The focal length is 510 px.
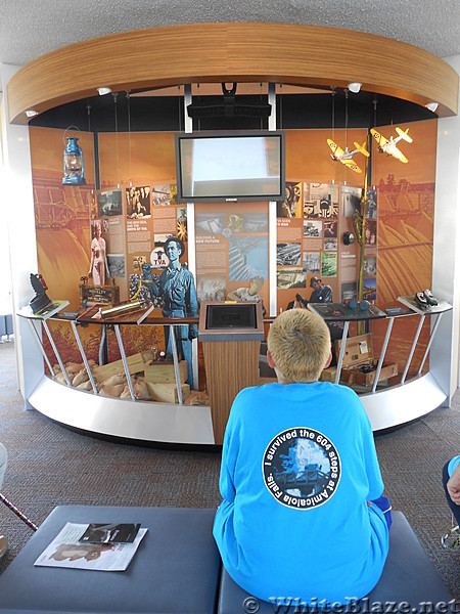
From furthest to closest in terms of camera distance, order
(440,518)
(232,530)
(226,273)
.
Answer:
1. (226,273)
2. (440,518)
3. (232,530)

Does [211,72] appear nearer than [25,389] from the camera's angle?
Yes

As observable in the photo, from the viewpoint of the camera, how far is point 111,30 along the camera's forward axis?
4.65m

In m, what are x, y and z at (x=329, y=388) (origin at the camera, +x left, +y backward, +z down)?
(-0.34, -1.73, 0.27)

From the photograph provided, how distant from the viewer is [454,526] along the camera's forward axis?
3068 millimetres

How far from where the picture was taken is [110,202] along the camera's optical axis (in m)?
5.89

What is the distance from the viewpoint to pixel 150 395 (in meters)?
4.64

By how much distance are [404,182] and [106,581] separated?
5217mm

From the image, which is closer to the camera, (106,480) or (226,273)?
(106,480)

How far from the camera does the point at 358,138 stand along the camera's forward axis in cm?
597

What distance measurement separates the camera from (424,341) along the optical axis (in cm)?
582

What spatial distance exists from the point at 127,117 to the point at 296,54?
7.96 feet

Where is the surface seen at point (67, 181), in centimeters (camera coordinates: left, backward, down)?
(168, -530, -130)

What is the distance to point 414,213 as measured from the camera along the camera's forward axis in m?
5.75

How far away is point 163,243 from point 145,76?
6.47ft

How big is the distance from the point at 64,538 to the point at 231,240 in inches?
131

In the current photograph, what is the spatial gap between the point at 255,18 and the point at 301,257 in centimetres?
231

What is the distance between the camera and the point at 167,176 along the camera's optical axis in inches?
225

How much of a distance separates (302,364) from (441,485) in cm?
249

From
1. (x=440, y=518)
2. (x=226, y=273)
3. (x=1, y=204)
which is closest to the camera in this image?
(x=440, y=518)

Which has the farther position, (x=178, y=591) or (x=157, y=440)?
(x=157, y=440)

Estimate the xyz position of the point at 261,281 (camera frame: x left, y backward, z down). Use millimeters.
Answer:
(-305, -5000, -245)

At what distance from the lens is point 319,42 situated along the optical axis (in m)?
4.11
